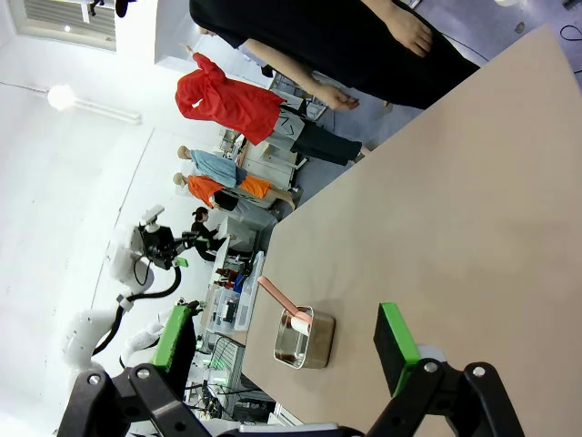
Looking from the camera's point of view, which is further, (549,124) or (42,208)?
(42,208)

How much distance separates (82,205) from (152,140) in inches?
44.97

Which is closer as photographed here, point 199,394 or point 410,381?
point 410,381

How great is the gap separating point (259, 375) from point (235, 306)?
1.613m

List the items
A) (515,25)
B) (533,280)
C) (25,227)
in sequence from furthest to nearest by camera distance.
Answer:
(25,227)
(515,25)
(533,280)

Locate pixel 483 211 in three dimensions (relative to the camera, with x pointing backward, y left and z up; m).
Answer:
(-0.366, -0.239, 0.016)

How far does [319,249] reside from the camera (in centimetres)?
83.0

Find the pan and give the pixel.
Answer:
(305, 339)

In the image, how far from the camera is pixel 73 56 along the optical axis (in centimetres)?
292.7

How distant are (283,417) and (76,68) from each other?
13.479ft

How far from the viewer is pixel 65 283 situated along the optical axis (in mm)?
3042

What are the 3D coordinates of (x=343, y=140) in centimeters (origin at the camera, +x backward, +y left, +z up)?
(-255.3, -40.9, 66.7)

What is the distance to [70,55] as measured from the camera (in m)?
2.904

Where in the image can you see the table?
(436, 209)

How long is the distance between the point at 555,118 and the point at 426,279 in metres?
0.275

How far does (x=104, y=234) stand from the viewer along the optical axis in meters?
3.312

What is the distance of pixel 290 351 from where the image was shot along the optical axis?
74.3 cm

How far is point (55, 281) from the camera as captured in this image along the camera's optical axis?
299.5 centimetres

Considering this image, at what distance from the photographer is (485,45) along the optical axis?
144.4 cm
